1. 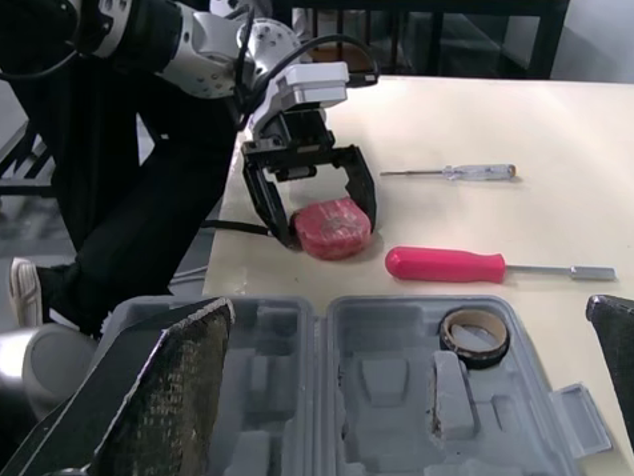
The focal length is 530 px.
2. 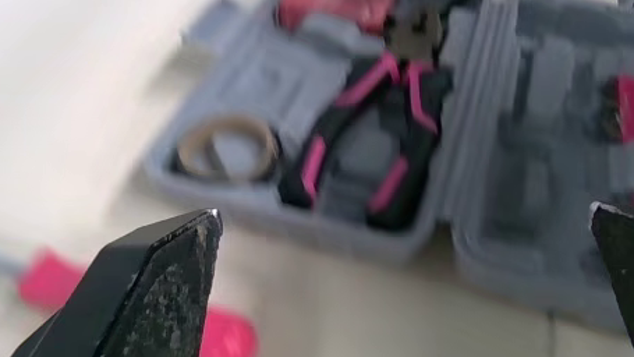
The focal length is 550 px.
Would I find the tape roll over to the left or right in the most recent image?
left
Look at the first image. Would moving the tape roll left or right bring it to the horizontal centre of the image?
left
